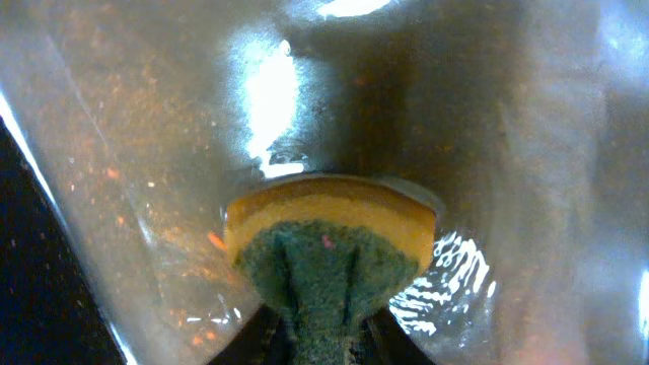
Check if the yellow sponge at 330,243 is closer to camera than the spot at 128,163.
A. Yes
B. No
A. Yes
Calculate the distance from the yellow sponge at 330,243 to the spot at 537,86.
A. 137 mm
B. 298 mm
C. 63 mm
C. 63 mm
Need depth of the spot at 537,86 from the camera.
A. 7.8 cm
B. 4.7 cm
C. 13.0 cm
A. 7.8 cm
